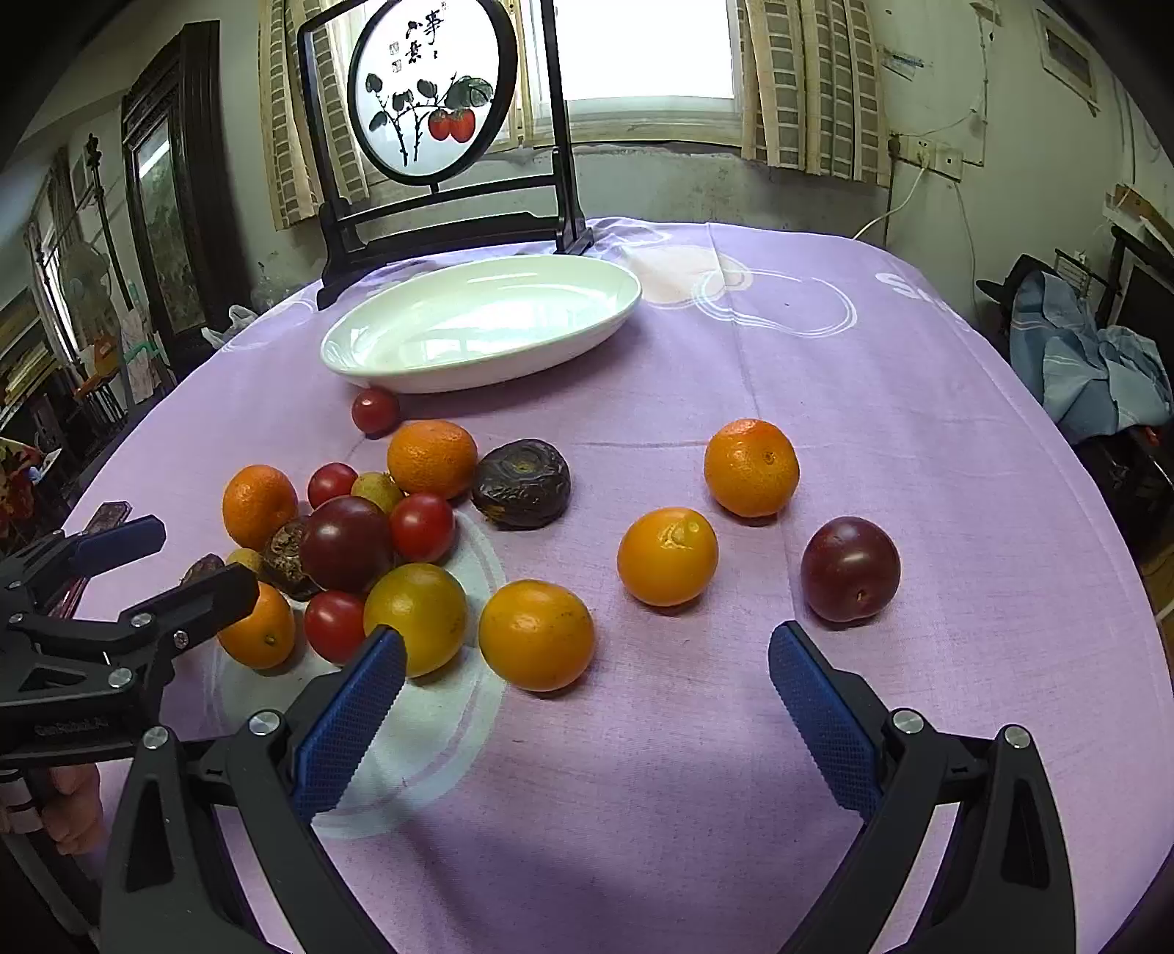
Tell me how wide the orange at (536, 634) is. around 37 mm
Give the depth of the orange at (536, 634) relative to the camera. around 128 mm
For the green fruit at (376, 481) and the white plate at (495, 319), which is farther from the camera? the white plate
